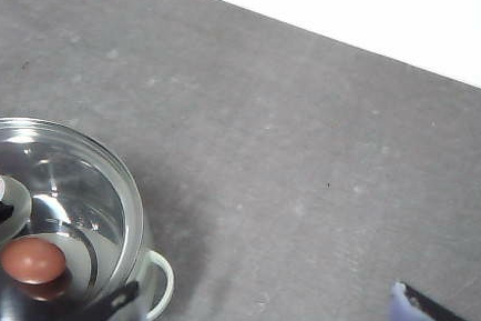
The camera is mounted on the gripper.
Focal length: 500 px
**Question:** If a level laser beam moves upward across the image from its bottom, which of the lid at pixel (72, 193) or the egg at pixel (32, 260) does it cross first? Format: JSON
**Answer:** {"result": "the egg"}

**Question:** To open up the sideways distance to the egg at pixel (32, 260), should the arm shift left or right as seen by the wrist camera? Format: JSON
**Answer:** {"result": "right"}

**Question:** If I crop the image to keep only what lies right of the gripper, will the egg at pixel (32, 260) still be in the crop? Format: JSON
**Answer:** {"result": "no"}

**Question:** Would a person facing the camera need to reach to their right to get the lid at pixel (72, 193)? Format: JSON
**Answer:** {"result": "yes"}

